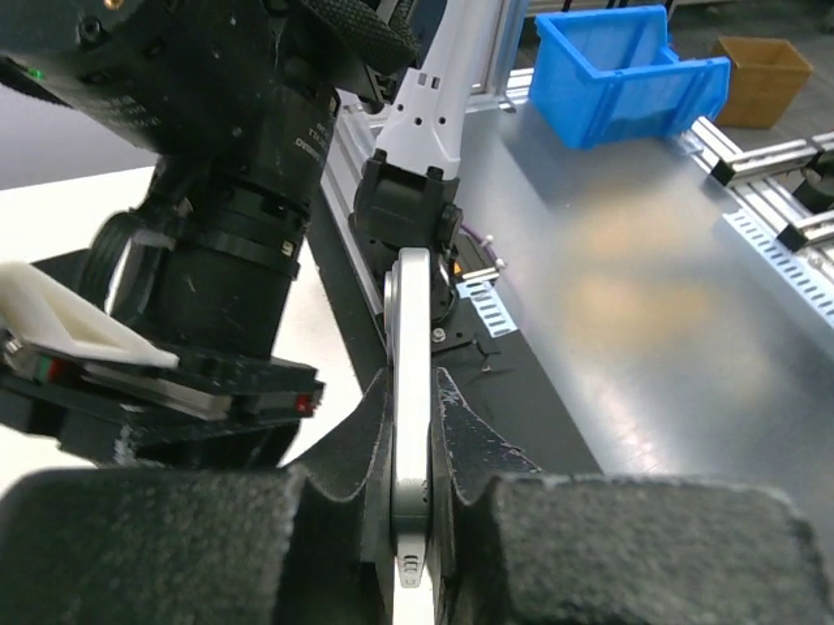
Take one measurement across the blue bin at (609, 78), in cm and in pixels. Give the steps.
Real span ≈ 24.7 cm
Edge pixels: (532, 83), (729, 68)
Apparent span = sqrt((729 - 532)^2 + (83 - 68)^2) = 198 px
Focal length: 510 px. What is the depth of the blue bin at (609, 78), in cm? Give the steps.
Distance = focal length * real span / apparent span = 510 * 24.7 / 198 = 63.6 cm
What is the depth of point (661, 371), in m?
0.496
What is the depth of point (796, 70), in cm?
208.7
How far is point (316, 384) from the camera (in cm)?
21.0
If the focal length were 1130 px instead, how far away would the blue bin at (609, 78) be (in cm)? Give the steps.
Distance = focal length * real span / apparent span = 1130 * 24.7 / 198 = 141.0 cm
